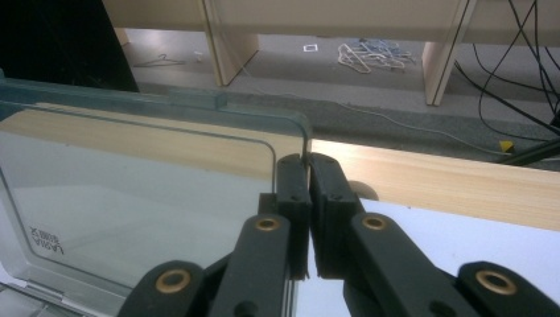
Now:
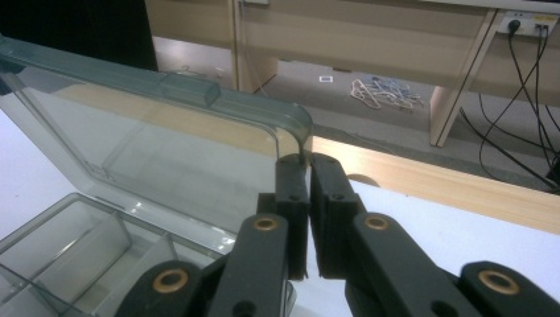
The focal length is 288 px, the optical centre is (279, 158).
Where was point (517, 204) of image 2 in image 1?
[536, 193]
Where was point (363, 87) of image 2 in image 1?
[351, 52]
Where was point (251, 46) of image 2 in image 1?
[226, 25]
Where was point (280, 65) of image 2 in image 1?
[261, 40]
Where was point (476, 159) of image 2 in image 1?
[475, 113]
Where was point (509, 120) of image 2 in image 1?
[507, 67]
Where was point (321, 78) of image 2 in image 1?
[305, 48]
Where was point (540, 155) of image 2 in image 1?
[542, 99]
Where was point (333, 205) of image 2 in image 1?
on the gripper
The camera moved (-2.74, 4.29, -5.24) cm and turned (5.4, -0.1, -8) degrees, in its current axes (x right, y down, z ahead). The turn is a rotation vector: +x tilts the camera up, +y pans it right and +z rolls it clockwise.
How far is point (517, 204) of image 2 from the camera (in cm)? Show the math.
Same point in image 1: (536, 193)
Lens distortion: small
Corrected for the turn = (536, 193) rotated by (-5.4, 0.1, 8) degrees = (533, 258)
Shift in y = 258 − 204 = 54 px
Pixels from centre = 258 − 158 = 100 px
Depth = (focal length × move down − pixels from centre × move ahead) / shift = (288 × 4.29 − 100 × (-5.24)) / 54 = (1235.52 − (-524)) / 54 = 1759.52 / 54 = 32.6 cm
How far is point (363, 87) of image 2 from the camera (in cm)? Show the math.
Same point in image 1: (351, 52)
Lens distortion: small
Corrected for the turn = (351, 52) rotated by (-5.4, 0.1, 8) degrees = (361, 92)
Shift in y = 92 − 87 = 5 px, too small to triangulate
Depth ≈ 210.1 cm
